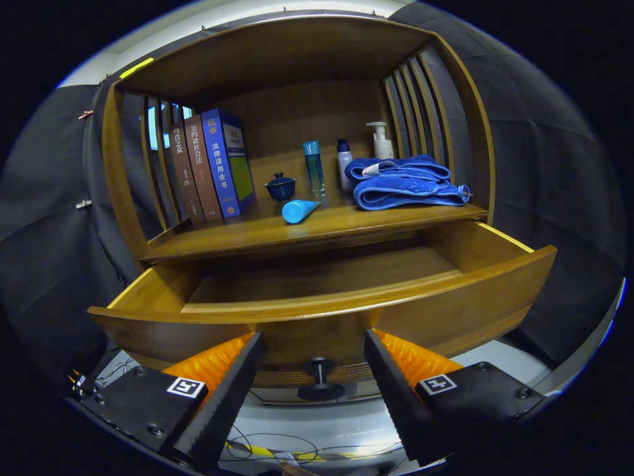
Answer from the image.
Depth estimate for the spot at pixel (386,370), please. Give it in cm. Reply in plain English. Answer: Measured from the camera, the spot at pixel (386,370) is 8.5 cm away.
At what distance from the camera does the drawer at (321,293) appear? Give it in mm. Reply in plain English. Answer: The camera sees the drawer at (321,293) at a depth of 318 mm.
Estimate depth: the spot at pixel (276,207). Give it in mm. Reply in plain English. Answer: The spot at pixel (276,207) is at a depth of 431 mm.
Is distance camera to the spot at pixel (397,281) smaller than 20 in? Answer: Yep
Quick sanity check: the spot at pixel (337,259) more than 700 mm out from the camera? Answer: Nope
